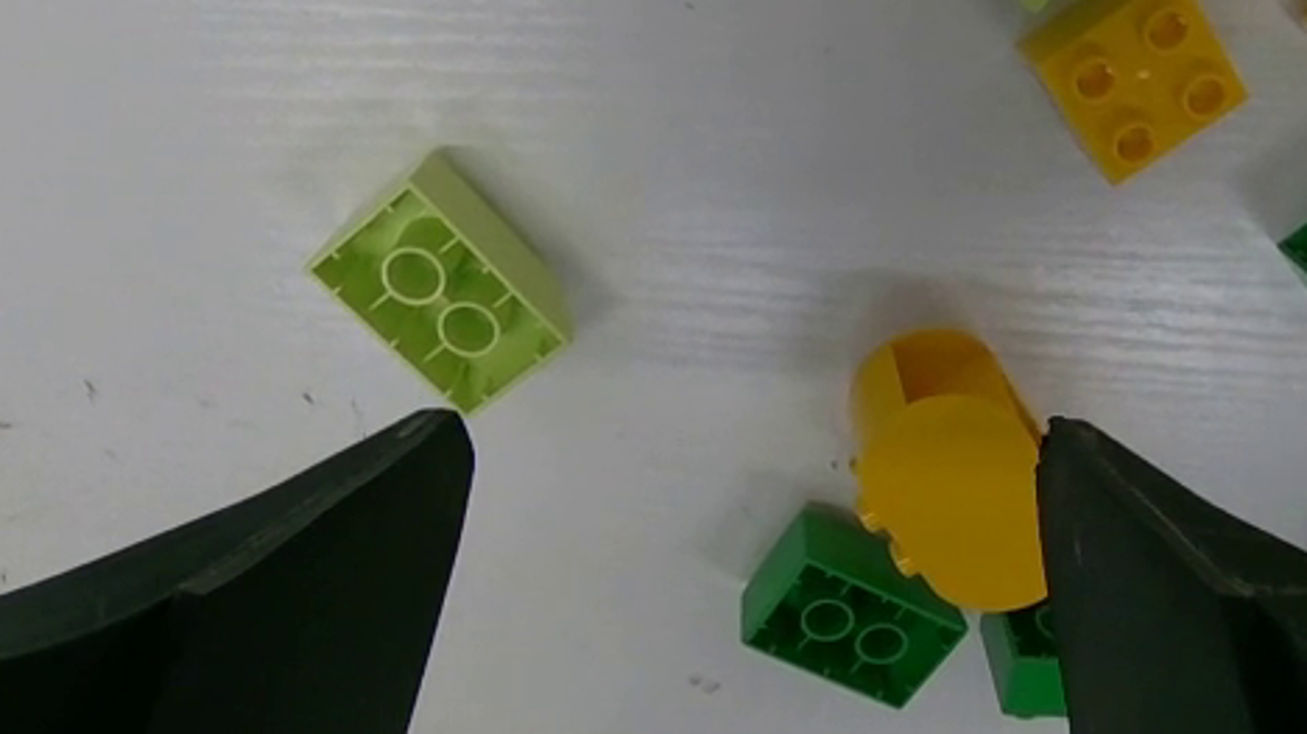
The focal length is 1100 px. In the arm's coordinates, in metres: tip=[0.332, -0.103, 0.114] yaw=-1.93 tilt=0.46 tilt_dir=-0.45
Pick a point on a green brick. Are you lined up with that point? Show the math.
Green brick: pixel (855, 604)
Going straight down, the gripper lands at: (733, 202)
Gap right in the image ≈ 0.030 m
Gap up in the image ≈ -0.099 m
Image right, in the arm's axes = (cos(yaw), sin(yaw)) = (cos(-1.93), sin(-1.93)) = (-0.352, -0.936)
Image up, in the arm's axes = (-sin(yaw), cos(yaw)) = (0.936, -0.352)
Move = gap right × image right + gap up × image up = 0.030 × (-0.352, -0.936) + (-0.099) × (0.936, -0.352) = (-0.103, 0.007) m
Target = tip + move = (0.332, -0.103) + (-0.103, 0.007) = (0.229, -0.096) m
Length of the move = √((-0.103)² + 0.007²) = 0.103 m
Lined up (within 0.02 m)? 0.103 ≥ 0.02, so no
